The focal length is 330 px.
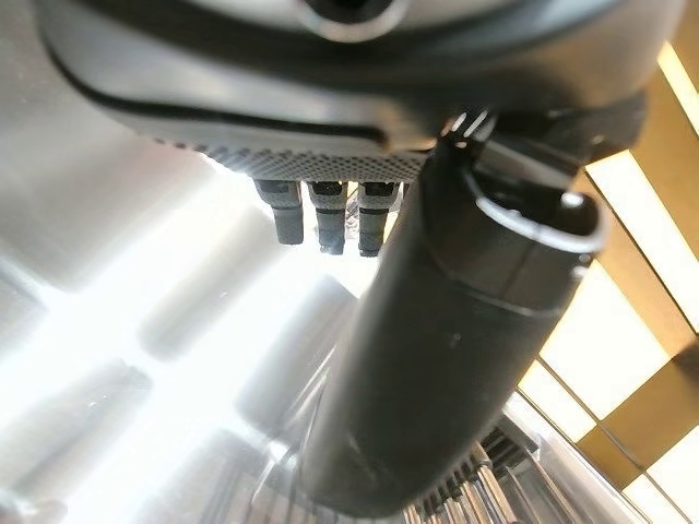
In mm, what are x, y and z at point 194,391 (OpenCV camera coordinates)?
(-199, 134, 391)

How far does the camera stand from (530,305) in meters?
0.051

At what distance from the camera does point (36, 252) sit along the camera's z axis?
0.328m

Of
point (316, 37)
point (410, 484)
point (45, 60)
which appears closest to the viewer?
point (316, 37)

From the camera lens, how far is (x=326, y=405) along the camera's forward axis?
0.077 meters

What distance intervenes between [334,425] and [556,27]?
0.076 meters

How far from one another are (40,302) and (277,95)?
1.438 feet

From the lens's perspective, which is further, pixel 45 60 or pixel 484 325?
pixel 45 60

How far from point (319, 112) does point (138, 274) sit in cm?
37.3

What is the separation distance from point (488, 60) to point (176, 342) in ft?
1.351

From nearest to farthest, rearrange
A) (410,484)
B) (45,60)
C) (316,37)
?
(316,37) → (410,484) → (45,60)

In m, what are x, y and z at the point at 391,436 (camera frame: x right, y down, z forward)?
(0.005, 0.032, 0.066)

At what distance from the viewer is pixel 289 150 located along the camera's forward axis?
0.063 meters

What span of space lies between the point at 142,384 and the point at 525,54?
1.462ft

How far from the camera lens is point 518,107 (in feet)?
0.161

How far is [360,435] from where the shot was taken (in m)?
0.069

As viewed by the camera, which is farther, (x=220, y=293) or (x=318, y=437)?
(x=220, y=293)

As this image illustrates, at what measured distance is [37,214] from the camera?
317 mm

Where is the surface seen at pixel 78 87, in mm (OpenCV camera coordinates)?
(-43, -29, 50)

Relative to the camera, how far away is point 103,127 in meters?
0.298

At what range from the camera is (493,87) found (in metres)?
0.046

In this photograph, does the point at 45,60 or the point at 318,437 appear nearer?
the point at 318,437
